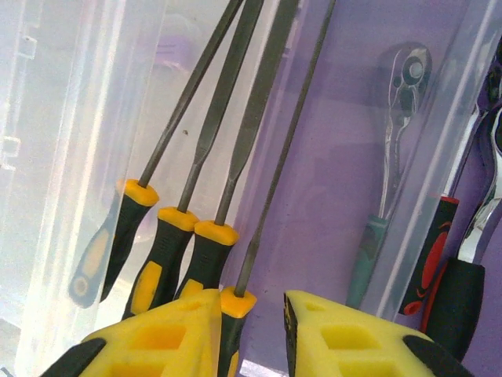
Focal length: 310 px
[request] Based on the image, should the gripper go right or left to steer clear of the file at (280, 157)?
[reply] left
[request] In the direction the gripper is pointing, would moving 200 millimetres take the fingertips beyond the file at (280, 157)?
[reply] yes
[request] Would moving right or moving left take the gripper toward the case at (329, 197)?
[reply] right
